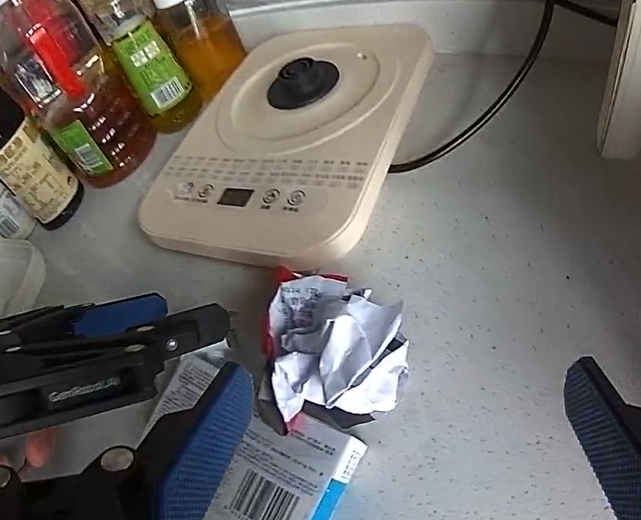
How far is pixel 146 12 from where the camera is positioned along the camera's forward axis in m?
0.339

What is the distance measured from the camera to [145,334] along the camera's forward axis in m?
0.187

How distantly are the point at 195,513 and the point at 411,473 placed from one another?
0.444 ft

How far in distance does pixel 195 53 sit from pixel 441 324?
311 millimetres

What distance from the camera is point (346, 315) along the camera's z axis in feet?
0.543

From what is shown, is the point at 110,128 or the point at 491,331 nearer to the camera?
the point at 491,331

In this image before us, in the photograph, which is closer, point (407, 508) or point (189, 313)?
point (407, 508)

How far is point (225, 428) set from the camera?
0.103 meters

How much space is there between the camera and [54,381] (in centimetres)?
13.7

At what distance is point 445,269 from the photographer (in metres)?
0.243

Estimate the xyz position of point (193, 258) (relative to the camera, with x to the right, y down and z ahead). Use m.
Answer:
(-0.086, 0.000, 0.312)

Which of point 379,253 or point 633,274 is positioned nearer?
point 633,274

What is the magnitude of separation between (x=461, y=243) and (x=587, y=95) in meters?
0.154

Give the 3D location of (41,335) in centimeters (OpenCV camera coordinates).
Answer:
(-14.6, 4.0, 21.1)

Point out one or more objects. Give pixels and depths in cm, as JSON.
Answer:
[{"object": "white-and-blue carton", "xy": [293, 485], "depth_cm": 18.7}]

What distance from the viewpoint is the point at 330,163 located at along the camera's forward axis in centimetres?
27.7

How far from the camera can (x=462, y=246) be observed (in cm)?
24.7
